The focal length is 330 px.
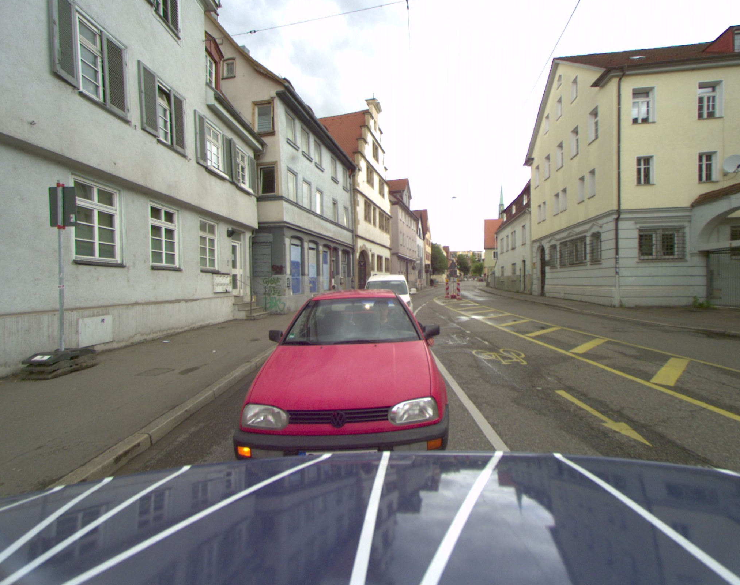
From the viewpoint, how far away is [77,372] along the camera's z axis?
558 centimetres

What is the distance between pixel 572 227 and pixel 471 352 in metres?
16.2

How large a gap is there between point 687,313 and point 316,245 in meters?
16.8

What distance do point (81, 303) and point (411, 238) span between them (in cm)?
3987

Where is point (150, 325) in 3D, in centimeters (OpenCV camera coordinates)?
(-518, 78, 821)

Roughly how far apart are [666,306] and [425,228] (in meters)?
46.3

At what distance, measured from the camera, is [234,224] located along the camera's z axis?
1216 centimetres

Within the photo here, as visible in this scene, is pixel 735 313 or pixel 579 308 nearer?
pixel 735 313

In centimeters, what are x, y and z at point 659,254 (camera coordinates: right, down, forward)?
(1343, -174, 1467)

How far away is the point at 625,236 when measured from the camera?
14834mm

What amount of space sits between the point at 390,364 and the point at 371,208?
25739 mm

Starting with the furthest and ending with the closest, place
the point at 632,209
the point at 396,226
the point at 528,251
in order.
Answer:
the point at 396,226
the point at 528,251
the point at 632,209

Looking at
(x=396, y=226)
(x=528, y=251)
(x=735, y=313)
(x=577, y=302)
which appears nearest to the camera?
(x=735, y=313)

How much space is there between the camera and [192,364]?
6633 mm

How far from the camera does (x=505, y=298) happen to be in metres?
25.1

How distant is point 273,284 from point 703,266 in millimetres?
19019

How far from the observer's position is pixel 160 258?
887 centimetres

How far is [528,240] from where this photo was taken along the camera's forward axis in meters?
27.8

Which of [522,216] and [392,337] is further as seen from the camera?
[522,216]

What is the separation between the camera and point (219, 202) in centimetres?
1113

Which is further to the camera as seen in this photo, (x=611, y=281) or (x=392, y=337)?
(x=611, y=281)

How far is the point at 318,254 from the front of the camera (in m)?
18.0

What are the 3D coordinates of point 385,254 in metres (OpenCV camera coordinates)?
(1.61, -3.73, 32.04)
